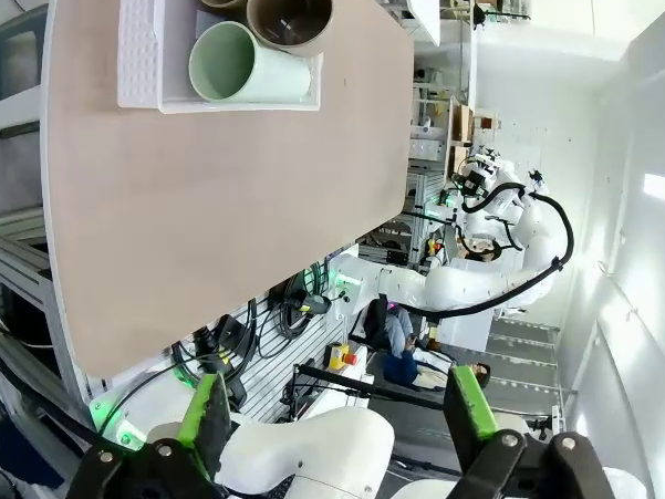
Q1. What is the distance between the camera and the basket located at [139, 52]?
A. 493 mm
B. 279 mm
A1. B

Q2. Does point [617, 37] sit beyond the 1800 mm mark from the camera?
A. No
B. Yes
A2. B

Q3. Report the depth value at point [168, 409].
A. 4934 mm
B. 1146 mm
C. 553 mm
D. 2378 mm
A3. C

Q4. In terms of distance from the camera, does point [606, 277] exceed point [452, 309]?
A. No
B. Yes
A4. B

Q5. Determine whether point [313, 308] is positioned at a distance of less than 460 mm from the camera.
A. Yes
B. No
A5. B

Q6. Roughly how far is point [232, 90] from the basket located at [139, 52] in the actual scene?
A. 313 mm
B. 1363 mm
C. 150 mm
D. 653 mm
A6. C

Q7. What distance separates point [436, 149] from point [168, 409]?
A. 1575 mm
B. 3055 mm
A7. B

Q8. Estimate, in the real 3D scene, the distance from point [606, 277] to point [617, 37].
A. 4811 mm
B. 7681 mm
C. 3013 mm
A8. C

